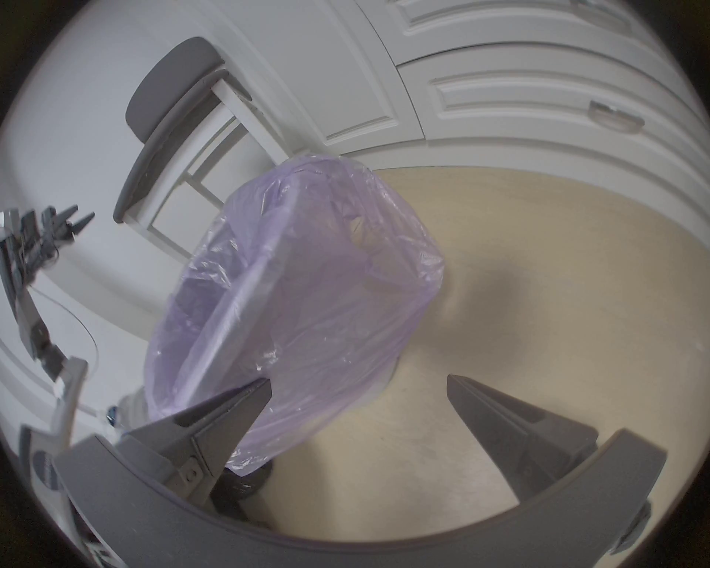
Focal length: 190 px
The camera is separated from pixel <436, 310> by 271 millimetres.
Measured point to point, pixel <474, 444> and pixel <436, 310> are 186 millimetres apart.
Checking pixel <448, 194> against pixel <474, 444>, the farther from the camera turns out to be pixel <448, 194>.
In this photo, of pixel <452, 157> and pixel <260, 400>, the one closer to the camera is pixel <260, 400>.
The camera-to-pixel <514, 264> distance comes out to 235 millimetres.
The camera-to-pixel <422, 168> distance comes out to 463 millimetres.
